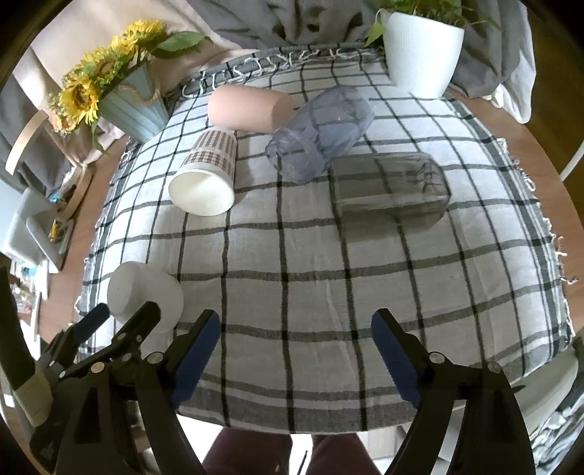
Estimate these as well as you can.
The nearer to the camera, of the surface at (357, 348) and the surface at (103, 226), is the surface at (357, 348).
The photo places the surface at (406, 339) at a depth of 3.2 inches.
The distance between the lens and the surface at (138, 230) is 10.2 inches.
The range from the camera to the surface at (118, 178) is 13.2 inches.
The range from the camera to the surface at (435, 262) is 6.8 inches.
The surface at (386, 89) is at a depth of 11.1 inches.
